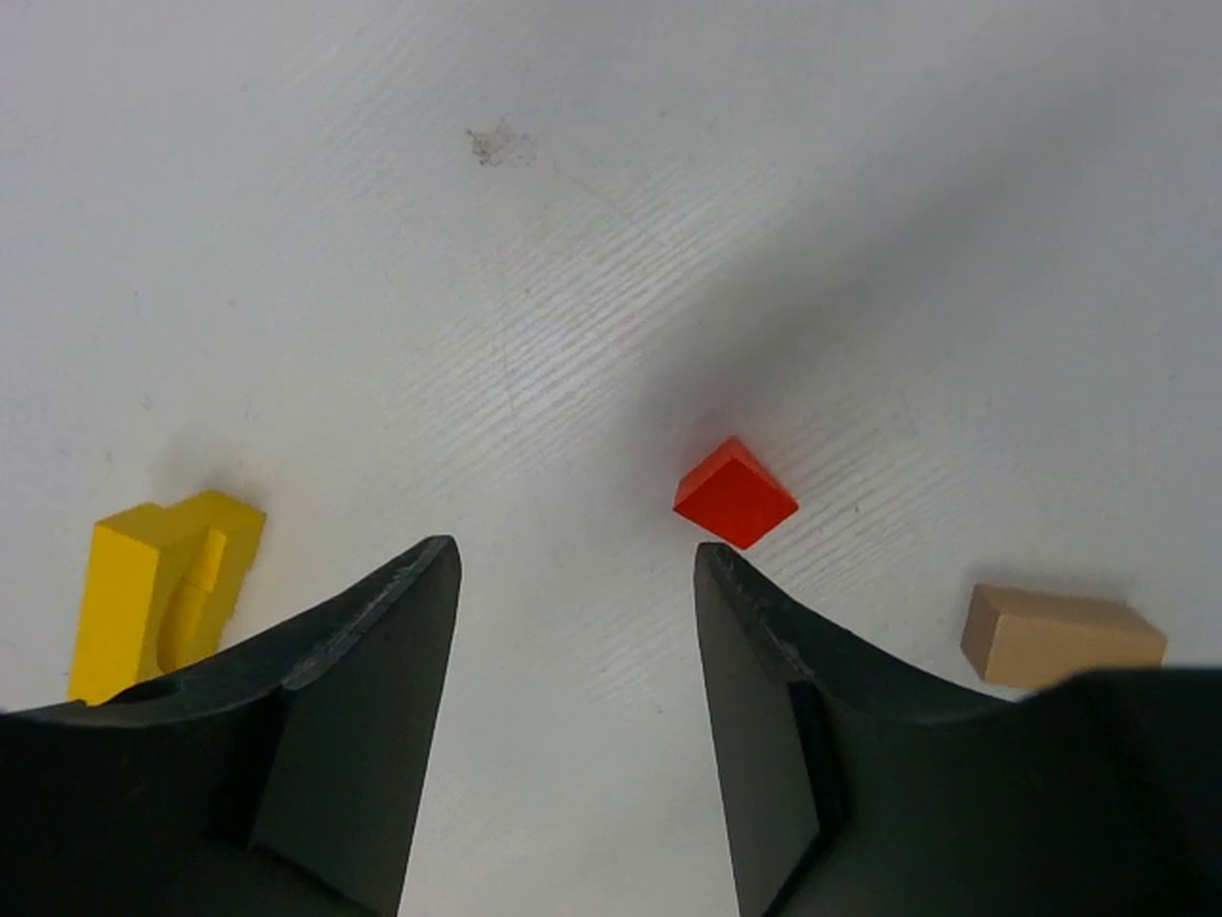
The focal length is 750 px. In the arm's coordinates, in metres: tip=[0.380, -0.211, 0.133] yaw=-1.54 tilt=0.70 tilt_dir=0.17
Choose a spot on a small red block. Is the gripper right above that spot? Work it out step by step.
Small red block: at (732, 497)
Spot straight below the gripper: (627, 458)
Gap right in the image ≈ 0.036 m
Gap up in the image ≈ -0.008 m
Image right, in the arm's axes = (cos(yaw), sin(yaw)) = (cos(-1.54), sin(-1.54)) = (0.031, -1.000)
Image up, in the arm's axes = (-sin(yaw), cos(yaw)) = (1.000, 0.031)
Move = gap right × image right + gap up × image up = 0.036 × (0.031, -1.000) + (-0.008) × (1.000, 0.031) = (-0.007, -0.036) m
New position = tip + move = (0.380, -0.211) + (-0.007, -0.036) = (0.373, -0.247) m
Length of the move = √((-0.007)² + (-0.036)²) = 0.037 m
Lined up (within 0.02 m)? 0.037 ≥ 0.02, so no
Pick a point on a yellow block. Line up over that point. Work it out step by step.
Yellow block: at (167, 564)
Spot straight below the gripper: (627, 458)
Gap right in the image ≈ -0.151 m
Gap up in the image ≈ -0.034 m
Image right, in the arm's axes = (cos(yaw), sin(yaw)) = (cos(-1.54), sin(-1.54)) = (0.031, -1.000)
Image up, in the arm's axes = (-sin(yaw), cos(yaw)) = (1.000, 0.031)
Move = gap right × image right + gap up × image up = -0.151 × (0.031, -1.000) + (-0.034) × (1.000, 0.031) = (-0.039, 0.150) m
New position = tip + move = (0.380, -0.211) + (-0.039, 0.150) = (0.341, -0.061) m
Length of the move = √((-0.039)² + 0.150²) = 0.155 m
Lined up to begin with (within 0.02 m)? 0.155 ≥ 0.02, so no
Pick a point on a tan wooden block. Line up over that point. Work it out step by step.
Tan wooden block: at (1024, 639)
Spot straight below the gripper: (627, 458)
Gap right in the image ≈ 0.128 m
Gap up in the image ≈ -0.050 m
Image right, in the arm's axes = (cos(yaw), sin(yaw)) = (cos(-1.54), sin(-1.54)) = (0.031, -1.000)
Image up, in the arm's axes = (-sin(yaw), cos(yaw)) = (1.000, 0.031)
Move = gap right × image right + gap up × image up = 0.128 × (0.031, -1.000) + (-0.050) × (1.000, 0.031) = (-0.046, -0.130) m
New position = tip + move = (0.380, -0.211) + (-0.046, -0.130) = (0.334, -0.341) m
Length of the move = √((-0.046)² + (-0.130)²) = 0.138 m
Lined up to begin with (within 0.02 m)? 0.138 ≥ 0.02, so no
